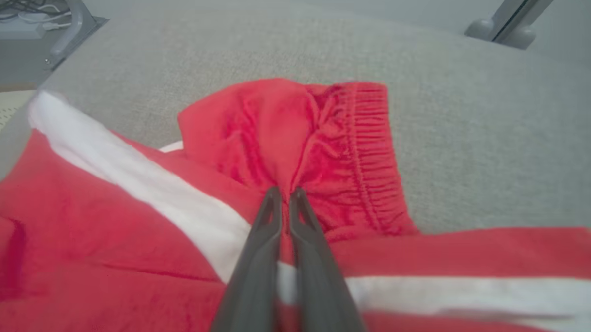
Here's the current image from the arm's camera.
distance from camera to the spot at pixel 537,125 - 0.153 m
the spot at pixel 237,94 camera range - 0.137 m
the spot at pixel 515,179 z distance from camera - 0.129 m
which nearer the spot at pixel 375,46 or the spot at pixel 509,210 - the spot at pixel 509,210
depth to the spot at pixel 483,73 - 0.179 m
viewer distance to the spot at pixel 102,79 - 0.164 m
distance from the spot at pixel 237,94 to the spot at pixel 102,79 - 0.108 m
